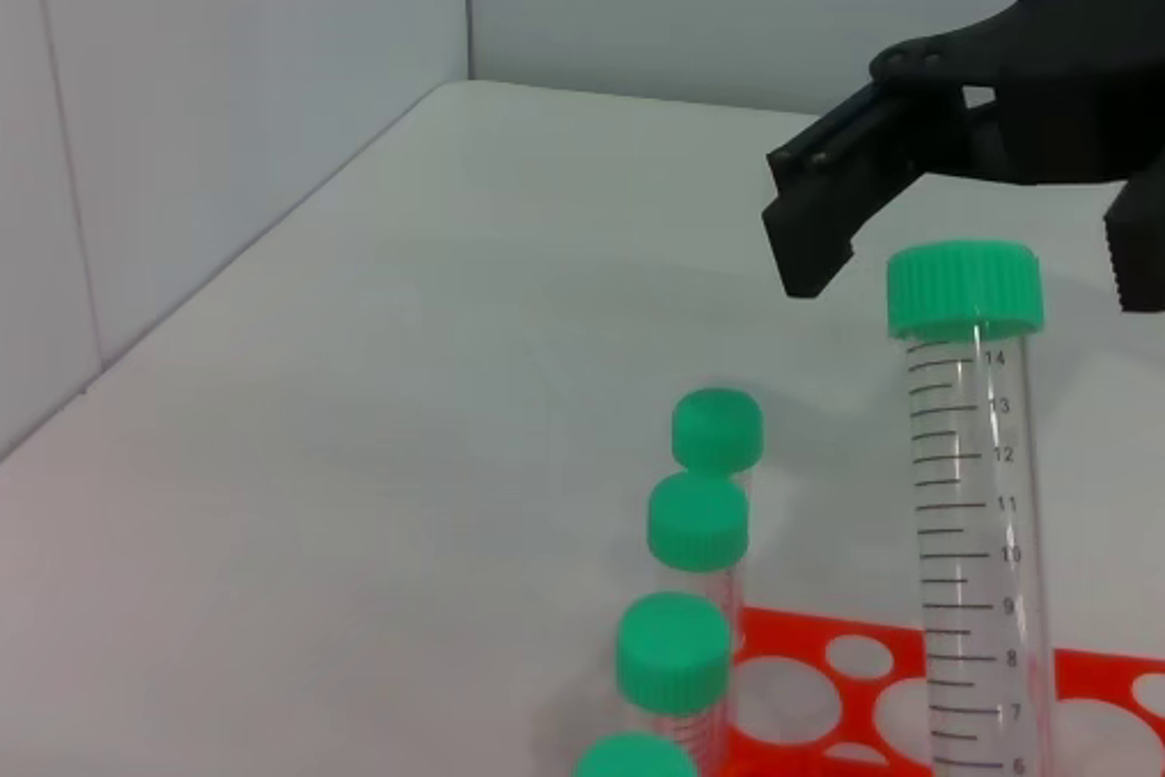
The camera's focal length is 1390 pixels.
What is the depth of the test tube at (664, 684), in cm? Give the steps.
Physical span ~ 1.9 cm
Edges: (618, 684), (728, 684)
Span in pixels = 728 - 618 = 110 px
Depth = focal length * physical span / span in pixels = 1390 * 1.9 / 110 = 24.0 cm
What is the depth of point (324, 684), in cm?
38.8
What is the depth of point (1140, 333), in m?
0.592
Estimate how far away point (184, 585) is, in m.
0.422
